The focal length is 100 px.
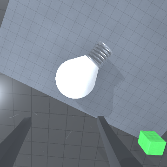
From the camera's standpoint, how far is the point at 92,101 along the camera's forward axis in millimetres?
196

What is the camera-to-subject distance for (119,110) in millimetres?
207

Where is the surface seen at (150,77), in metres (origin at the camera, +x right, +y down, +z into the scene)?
(0.113, -0.011, 0.194)

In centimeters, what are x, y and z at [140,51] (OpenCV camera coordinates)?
(9.1, -5.2, 17.8)

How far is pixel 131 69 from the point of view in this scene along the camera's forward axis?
0.186 m

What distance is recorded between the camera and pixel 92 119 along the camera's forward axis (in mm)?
207

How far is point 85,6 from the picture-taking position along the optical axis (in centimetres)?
14.9

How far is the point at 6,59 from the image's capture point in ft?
0.517

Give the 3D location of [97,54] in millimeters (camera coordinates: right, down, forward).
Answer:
(18, -38, 136)

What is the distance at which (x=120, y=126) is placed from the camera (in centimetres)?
21.7

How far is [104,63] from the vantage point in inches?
7.00

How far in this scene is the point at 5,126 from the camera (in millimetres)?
194
